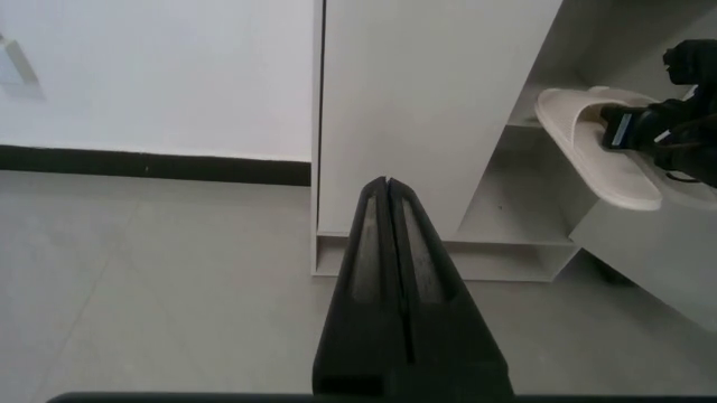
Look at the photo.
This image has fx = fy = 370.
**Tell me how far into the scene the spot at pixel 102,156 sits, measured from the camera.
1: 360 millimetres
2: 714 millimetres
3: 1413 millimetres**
2: 714 millimetres

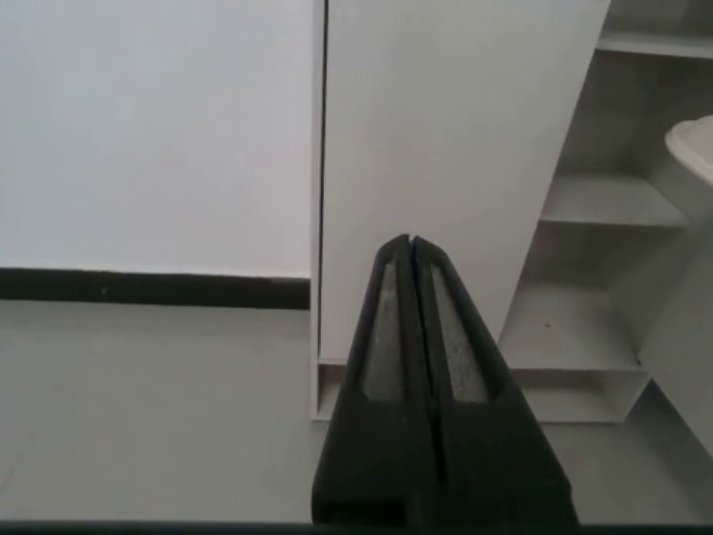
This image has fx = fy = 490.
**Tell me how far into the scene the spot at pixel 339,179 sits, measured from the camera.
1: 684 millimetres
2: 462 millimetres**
2: 462 millimetres

